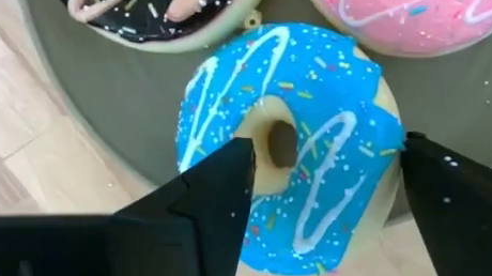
> To come in line with the gripper, should the pink donut near [419, 5] be moved right or left in this photo?
left
> Tell me the move, in the camera's own directions (left/right, up/down, forward/back), that brings the blue sprinkled donut near [294, 75] to where the pink donut near [419, 5] is.
right by 37 millimetres; up by 20 millimetres; back by 3 millimetres
> To be centred horizontally in the shot, must the grey round plate near [123, 83] move to the right or to the left?
right
> Image question: is the grey round plate near [123, 83] up or down from the pink donut near [419, 5]?
down
